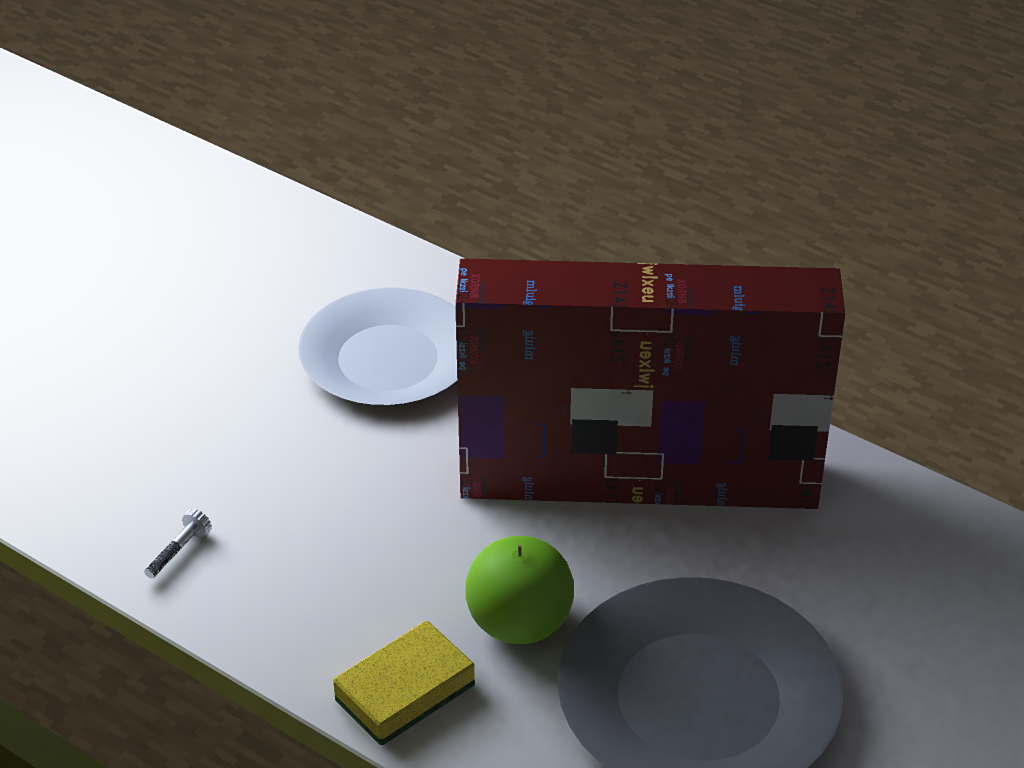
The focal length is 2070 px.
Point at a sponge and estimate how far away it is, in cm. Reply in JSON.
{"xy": [404, 682], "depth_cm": 151.2}
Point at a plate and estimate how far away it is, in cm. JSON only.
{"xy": [699, 679], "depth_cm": 154.0}
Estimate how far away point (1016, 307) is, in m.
3.08
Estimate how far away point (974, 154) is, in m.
3.36
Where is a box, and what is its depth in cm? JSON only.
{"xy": [646, 381], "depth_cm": 158.9}
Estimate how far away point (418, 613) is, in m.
1.59
